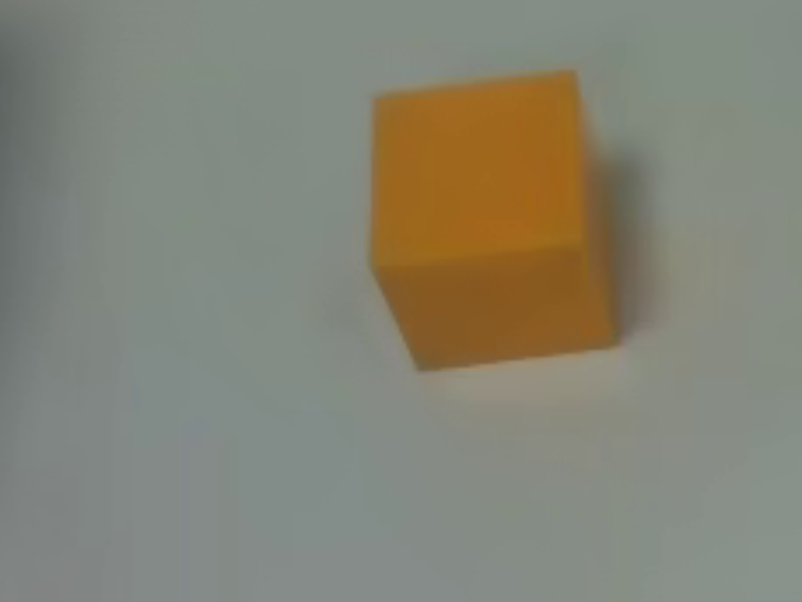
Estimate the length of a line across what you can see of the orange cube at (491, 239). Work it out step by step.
True span: about 4.7 cm
Edge pixels: (471, 81), (507, 362)
Span in pixels = sqrt((507 - 471)^2 + (362 - 81)^2) = 283 px
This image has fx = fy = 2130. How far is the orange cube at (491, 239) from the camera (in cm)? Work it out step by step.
Distance = focal length * true span / span in pixels = 2130 * 4.7 / 283 = 35.4 cm
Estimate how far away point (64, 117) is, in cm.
40.4
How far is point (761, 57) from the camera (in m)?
0.394
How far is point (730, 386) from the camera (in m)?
0.350
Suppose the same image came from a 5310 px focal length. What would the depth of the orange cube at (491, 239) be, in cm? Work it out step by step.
Distance = focal length * true span / span in pixels = 5310 * 4.7 / 283 = 88.2 cm
